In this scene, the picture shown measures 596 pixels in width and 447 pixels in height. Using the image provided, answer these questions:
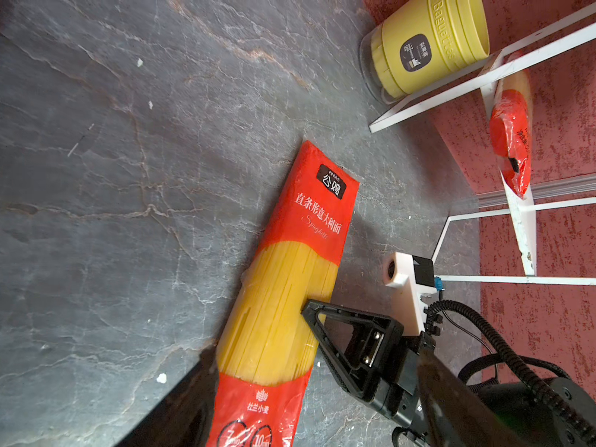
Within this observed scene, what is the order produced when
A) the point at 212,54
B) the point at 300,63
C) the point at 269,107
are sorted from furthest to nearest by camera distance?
the point at 300,63 > the point at 269,107 > the point at 212,54

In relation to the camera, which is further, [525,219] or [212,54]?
[525,219]

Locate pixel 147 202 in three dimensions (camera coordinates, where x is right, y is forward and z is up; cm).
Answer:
(-10.5, 18.7, 1.4)

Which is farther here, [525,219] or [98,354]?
[525,219]

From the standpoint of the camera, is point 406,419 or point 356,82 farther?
point 356,82

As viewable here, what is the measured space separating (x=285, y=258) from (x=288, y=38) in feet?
0.80

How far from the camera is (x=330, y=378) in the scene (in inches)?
11.02

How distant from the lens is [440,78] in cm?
35.3

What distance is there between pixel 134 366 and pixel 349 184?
9.62 inches

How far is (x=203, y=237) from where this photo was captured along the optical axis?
0.687 ft

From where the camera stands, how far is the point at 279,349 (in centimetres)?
21.3

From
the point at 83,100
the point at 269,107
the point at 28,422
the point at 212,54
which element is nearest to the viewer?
the point at 28,422

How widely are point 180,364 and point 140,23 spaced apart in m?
0.24

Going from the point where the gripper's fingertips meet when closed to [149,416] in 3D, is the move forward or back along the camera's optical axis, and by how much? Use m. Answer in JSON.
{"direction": "back", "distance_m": 0.025}

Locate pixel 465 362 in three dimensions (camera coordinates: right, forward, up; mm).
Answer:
(391, 557, -302)

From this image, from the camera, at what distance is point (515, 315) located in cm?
66.2

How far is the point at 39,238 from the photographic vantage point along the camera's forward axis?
0.497ft

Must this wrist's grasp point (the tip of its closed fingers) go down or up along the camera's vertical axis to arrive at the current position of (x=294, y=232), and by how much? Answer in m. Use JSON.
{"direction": "up", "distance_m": 0.042}

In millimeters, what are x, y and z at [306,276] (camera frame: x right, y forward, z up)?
(9, 240, -47)

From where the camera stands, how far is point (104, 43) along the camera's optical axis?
18.1cm

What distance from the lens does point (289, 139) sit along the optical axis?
0.28 metres

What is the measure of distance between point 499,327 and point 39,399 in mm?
914

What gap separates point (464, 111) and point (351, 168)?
427 millimetres

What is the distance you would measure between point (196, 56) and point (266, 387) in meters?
0.26

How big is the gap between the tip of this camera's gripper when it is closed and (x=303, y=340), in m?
0.14

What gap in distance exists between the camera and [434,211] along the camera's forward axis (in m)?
0.54

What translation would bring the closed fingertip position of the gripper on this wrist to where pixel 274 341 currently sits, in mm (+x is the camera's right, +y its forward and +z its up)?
(-26, 117, -40)
